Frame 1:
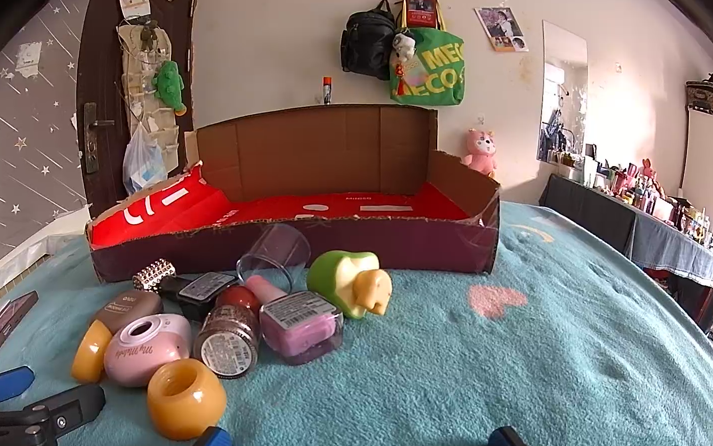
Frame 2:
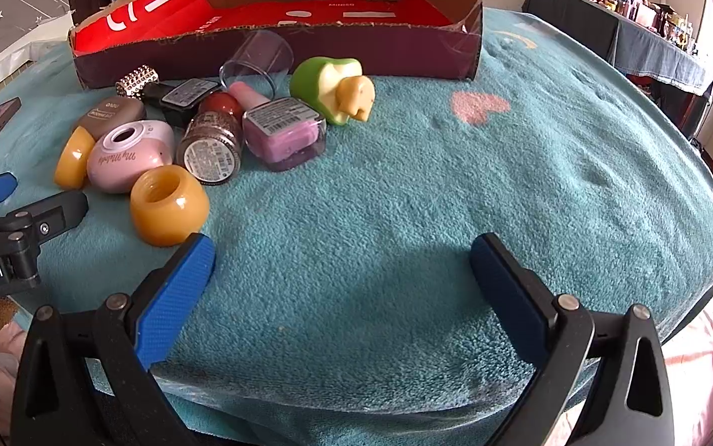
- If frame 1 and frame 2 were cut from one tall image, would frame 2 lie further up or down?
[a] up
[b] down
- b
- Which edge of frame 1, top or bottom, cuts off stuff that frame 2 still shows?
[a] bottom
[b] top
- a
